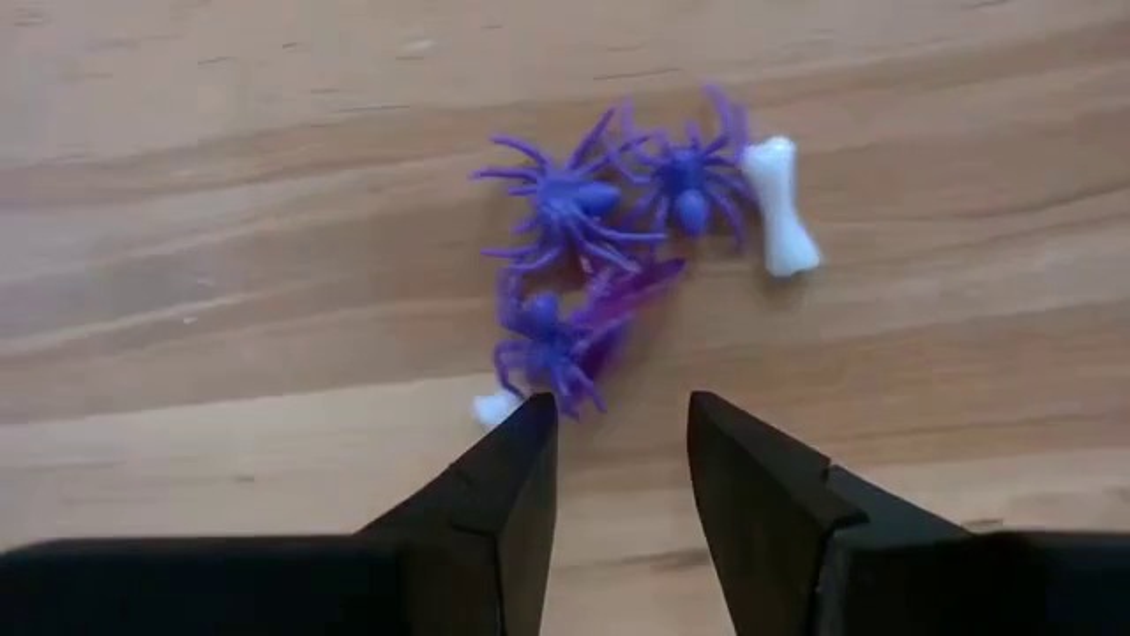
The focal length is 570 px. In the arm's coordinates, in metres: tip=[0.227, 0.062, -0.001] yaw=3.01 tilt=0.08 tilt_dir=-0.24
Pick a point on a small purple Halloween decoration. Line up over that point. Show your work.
Small purple Halloween decoration: pixel (562, 350)
Where the gripper would land: (630, 386)
Gap right in the image ≈ -0.014 m
Gap up in the image ≈ 0.010 m
Image right, in the arm's axes = (cos(yaw), sin(yaw)) = (cos(3.01), sin(3.01)) = (-0.991, 0.131)
Image up, in the arm's axes = (-sin(yaw), cos(yaw)) = (-0.131, -0.991)
Move = gap right × image right + gap up × image up = -0.014 × (-0.991, 0.131) + 0.010 × (-0.131, -0.991) = (0.013, -0.012) m
Goal = tip + move = (0.227, 0.062) + (0.013, -0.012) = (0.240, 0.050) m
Distance to move = √(0.013² + (-0.012)²) = 0.018 m
Already lined up (within 0.02 m)? 0.018 < 0.02, so yes
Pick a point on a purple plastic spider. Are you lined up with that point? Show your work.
Purple plastic spider: pixel (689, 177)
Where the gripper would land: (630, 386)
Gap right in the image ≈ 0.009 m
Gap up in the image ≈ 0.044 m
Image right, in the arm's axes = (cos(yaw), sin(yaw)) = (cos(3.01), sin(3.01)) = (-0.991, 0.131)
Image up, in the arm's axes = (-sin(yaw), cos(yaw)) = (-0.131, -0.991)
Move = gap right × image right + gap up × image up = 0.009 × (-0.991, 0.131) + 0.044 × (-0.131, -0.991) = (-0.015, -0.042) m
Goal = tip + move = (0.227, 0.062) + (-0.015, -0.042) = (0.212, 0.020) m
Distance to move = √((-0.015)² + (-0.042)²) = 0.045 m
Lined up (within 0.02 m)? 0.045 ≥ 0.02, so no
